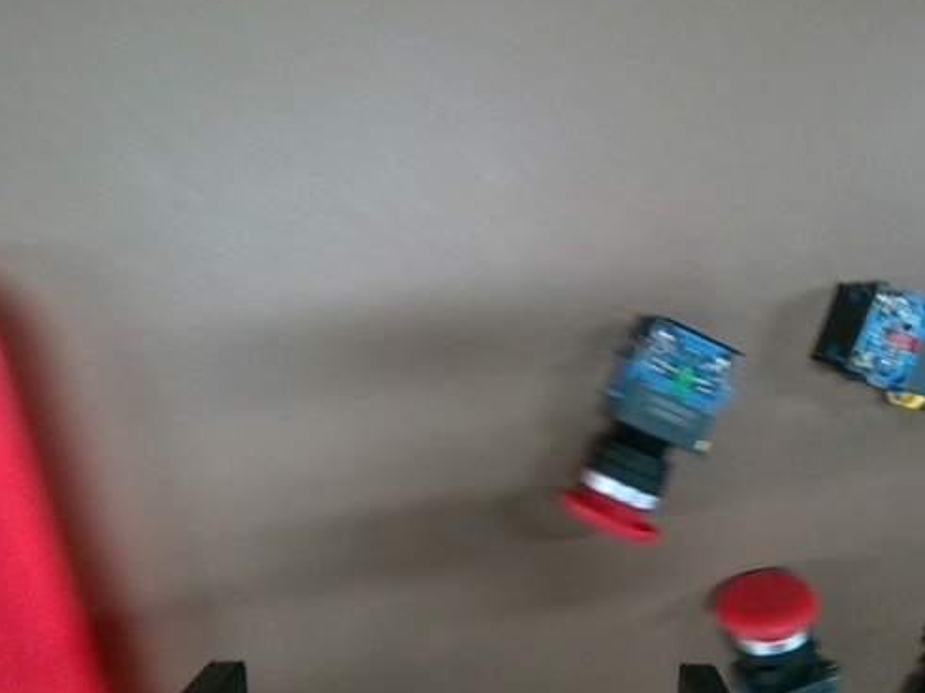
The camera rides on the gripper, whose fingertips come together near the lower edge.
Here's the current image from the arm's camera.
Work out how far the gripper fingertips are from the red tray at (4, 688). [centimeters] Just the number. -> 21.7
